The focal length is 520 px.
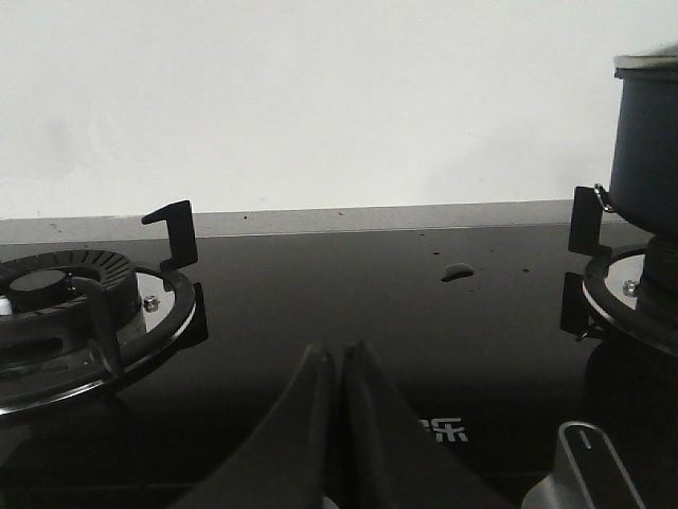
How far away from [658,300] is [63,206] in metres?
0.566

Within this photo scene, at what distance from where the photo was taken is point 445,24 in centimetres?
51.3

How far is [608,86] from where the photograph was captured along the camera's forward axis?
1.744ft

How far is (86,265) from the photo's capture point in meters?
0.358

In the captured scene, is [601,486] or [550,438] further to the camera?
[550,438]

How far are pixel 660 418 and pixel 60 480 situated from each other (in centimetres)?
26.5

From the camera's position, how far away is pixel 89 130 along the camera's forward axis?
0.550 m

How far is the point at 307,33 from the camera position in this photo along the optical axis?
51.5cm

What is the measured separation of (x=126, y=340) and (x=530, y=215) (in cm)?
39.2

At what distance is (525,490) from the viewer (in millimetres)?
205

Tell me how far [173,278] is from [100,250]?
5.5 centimetres

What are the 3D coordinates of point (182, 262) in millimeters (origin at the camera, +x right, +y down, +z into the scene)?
(-120, 22, 400)

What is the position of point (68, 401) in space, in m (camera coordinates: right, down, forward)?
(-0.140, 0.087, 0.272)

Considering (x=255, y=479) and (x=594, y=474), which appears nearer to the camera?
(x=255, y=479)

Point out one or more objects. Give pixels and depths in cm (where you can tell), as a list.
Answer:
- black glass hob (350, 287)
- hob knob (593, 467): 15.8 cm

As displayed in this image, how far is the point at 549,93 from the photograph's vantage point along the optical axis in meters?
0.534

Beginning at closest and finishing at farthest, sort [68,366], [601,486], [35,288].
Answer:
[601,486], [68,366], [35,288]

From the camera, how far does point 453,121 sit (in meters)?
0.545
